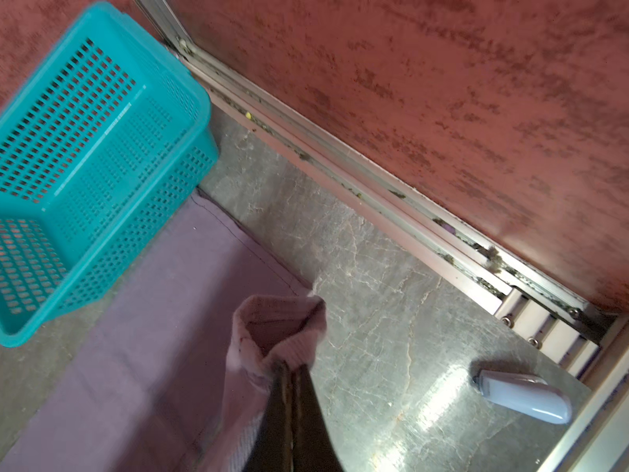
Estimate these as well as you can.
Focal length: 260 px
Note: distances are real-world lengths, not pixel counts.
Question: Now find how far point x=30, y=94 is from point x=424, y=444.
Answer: around 62.4 cm

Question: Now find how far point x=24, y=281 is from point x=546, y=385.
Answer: around 59.7 cm

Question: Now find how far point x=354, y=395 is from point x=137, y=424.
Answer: around 28.6 cm

